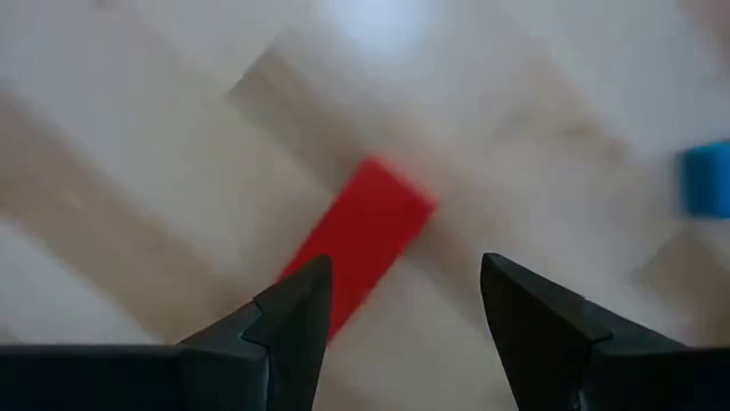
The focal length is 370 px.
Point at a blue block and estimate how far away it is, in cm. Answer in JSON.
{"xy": [705, 159], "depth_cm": 12.6}
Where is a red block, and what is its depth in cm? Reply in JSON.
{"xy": [373, 220], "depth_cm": 12.2}
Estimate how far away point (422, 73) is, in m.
0.125
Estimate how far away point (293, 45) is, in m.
0.123
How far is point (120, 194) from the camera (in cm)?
13.2
